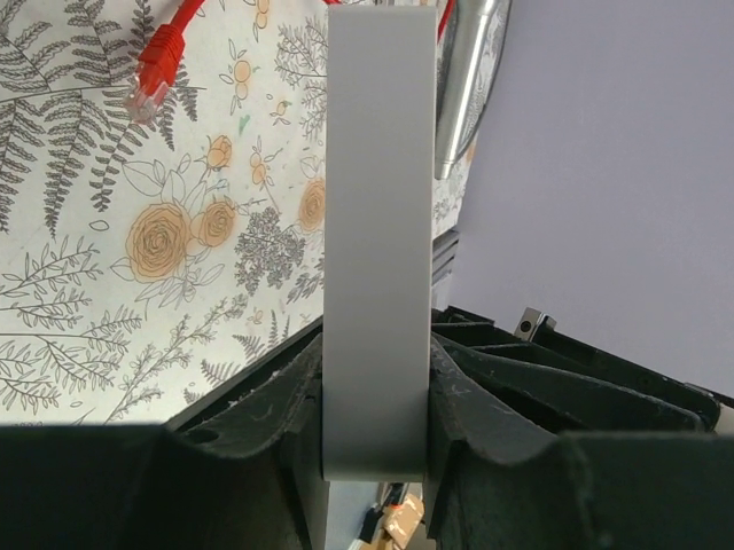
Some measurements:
Operator: Determine if the end effector, advanced 5 cm along its pointing direction, would still be short of the flowery cloth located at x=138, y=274.
A. Yes
B. No
Robot: A.
Operator: how much left or right till im lined up with the flowery cloth
A. left: 11.4 cm
B. right: 11.4 cm
Robot: A.
